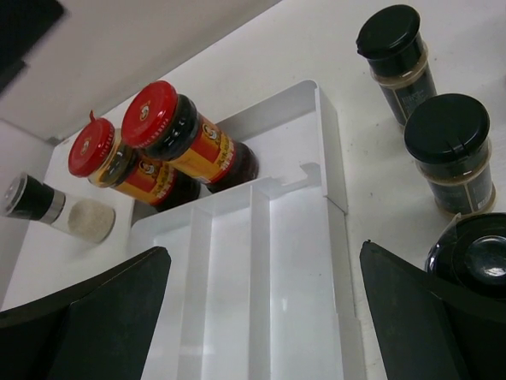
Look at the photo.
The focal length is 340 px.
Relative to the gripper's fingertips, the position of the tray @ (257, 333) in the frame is lower.
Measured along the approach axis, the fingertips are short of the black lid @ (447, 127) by 6.0 centimetres.
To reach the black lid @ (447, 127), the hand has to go right.
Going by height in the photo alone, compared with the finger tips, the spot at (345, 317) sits lower.
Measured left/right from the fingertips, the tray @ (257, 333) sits 1.0 centimetres left.
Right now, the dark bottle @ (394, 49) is 15.8 centimetres from the gripper tips.
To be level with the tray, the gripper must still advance 2.2 centimetres.
